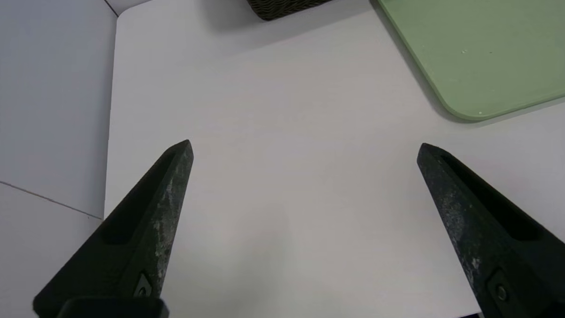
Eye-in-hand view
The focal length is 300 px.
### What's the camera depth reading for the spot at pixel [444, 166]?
10.5cm

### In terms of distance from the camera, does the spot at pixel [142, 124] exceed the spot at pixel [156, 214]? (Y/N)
Y

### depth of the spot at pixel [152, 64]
47.6cm

